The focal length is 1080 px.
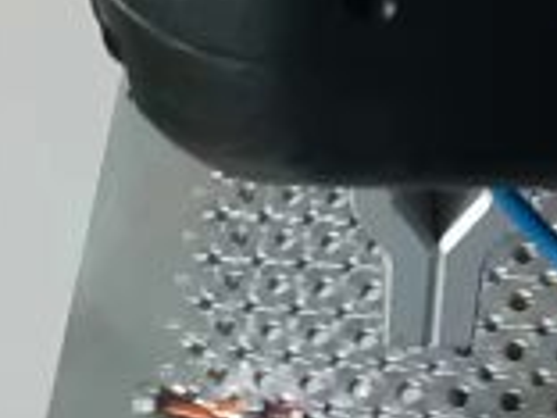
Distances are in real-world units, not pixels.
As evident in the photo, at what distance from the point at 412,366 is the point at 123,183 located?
0.16 meters

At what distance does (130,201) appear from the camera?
48.4cm

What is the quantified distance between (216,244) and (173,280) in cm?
2.4

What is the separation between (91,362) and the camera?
46.0cm

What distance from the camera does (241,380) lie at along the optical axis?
0.44m

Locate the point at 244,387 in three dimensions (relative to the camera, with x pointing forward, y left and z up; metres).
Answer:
(0.436, 0.014, -0.072)

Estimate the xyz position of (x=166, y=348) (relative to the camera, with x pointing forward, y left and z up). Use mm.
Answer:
(452, 47, -58)

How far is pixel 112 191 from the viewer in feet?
1.60

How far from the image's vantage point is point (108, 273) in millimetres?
473

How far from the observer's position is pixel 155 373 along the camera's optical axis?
17.68 inches

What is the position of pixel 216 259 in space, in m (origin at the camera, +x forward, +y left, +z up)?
(0.460, 0.026, -0.021)

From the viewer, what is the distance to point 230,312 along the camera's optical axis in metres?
0.45

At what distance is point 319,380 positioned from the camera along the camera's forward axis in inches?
16.87

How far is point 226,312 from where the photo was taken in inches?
17.71

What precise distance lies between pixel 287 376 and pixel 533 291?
0.339 ft

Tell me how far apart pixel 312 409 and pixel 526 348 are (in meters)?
0.09

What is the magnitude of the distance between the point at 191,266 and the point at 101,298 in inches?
1.64
